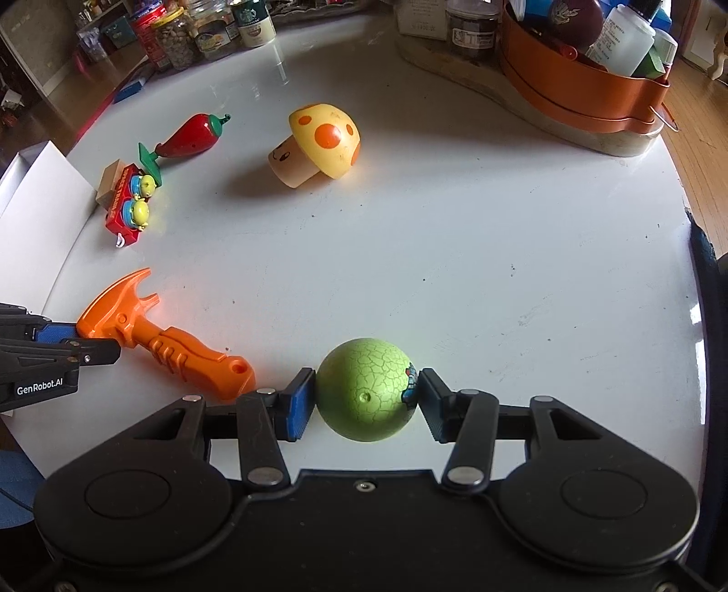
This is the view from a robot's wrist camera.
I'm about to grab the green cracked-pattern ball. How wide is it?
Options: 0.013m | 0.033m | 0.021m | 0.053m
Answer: 0.033m
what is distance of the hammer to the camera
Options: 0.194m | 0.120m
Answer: 0.194m
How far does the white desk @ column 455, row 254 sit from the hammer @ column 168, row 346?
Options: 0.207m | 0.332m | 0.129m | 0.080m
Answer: 0.207m
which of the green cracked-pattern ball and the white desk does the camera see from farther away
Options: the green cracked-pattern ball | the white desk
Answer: the white desk
